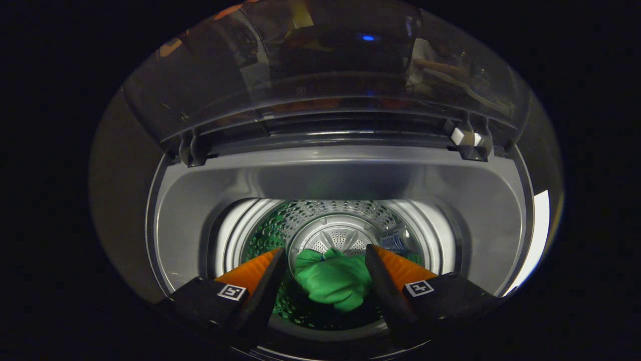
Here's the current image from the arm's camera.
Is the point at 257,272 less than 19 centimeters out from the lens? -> yep
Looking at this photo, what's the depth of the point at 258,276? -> About 9.0 centimeters from the camera.
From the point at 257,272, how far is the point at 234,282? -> 2.4 centimeters or so.
